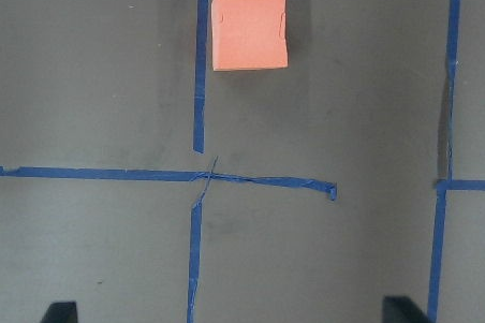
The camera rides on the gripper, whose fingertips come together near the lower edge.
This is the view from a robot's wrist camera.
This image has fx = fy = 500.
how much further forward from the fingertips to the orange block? 0.267 meters.
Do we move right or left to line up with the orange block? Right.
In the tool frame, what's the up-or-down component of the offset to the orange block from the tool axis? Up 0.123 meters.
